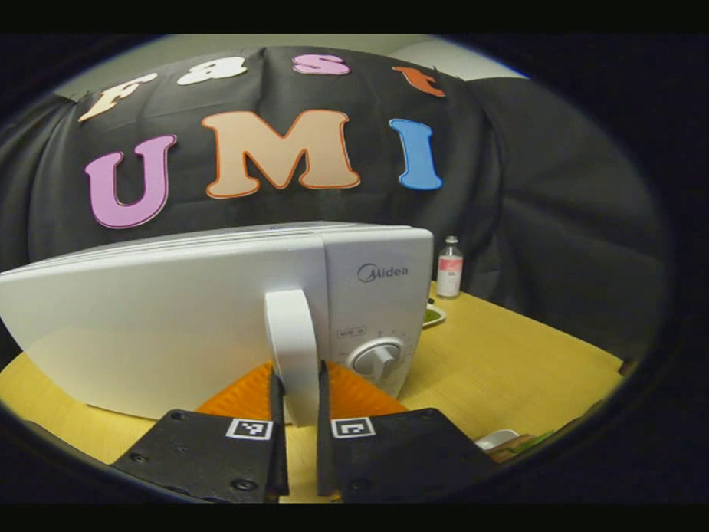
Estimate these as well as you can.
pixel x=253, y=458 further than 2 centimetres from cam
yes
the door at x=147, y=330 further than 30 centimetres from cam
no
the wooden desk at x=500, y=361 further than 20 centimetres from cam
yes
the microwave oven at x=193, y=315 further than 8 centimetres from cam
yes
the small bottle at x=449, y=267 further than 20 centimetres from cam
yes
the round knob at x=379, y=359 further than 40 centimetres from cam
no
